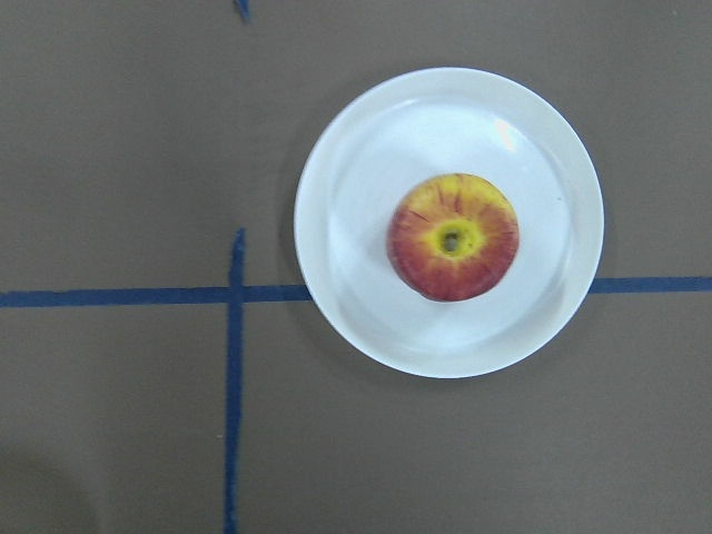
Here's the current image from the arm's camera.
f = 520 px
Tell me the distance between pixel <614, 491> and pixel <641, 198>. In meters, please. Straight line: 0.188 m.
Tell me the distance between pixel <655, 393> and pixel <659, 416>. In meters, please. Straight line: 0.015 m.
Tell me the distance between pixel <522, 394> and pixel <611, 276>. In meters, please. Straight line: 0.095 m.
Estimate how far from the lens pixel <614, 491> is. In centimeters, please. Around 32.7 cm.
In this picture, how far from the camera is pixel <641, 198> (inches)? 13.1 in, roughly.
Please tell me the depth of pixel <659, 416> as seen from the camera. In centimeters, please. Roughly 33.2 cm.
